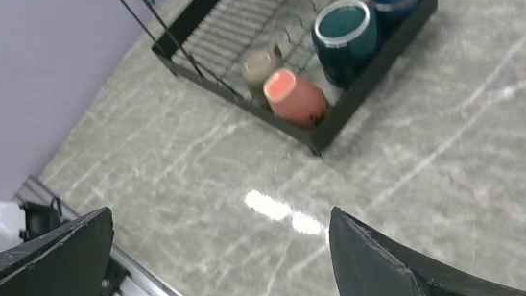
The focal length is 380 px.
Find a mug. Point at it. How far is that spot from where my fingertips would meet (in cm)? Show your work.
Where the fingertips would meet: pixel (218, 218), depth ≈ 14.9 cm
Mug: pixel (345, 32), depth ≈ 47.0 cm
Ahead = object depth − fingertip depth = 47.0 − 14.9 = 32.1 cm
Right of the fingertips ≈ 14.7 cm
Down from the fingertips ≈ -19.3 cm
Straight-line distance = √(ahead² + right² + down²) = √(32.1² + 14.7² + (-19.3)²) = 40.2 cm
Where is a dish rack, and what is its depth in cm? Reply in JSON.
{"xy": [264, 0], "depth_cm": 71.2}
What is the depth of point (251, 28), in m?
0.694
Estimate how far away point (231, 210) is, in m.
0.563
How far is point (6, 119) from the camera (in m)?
0.749
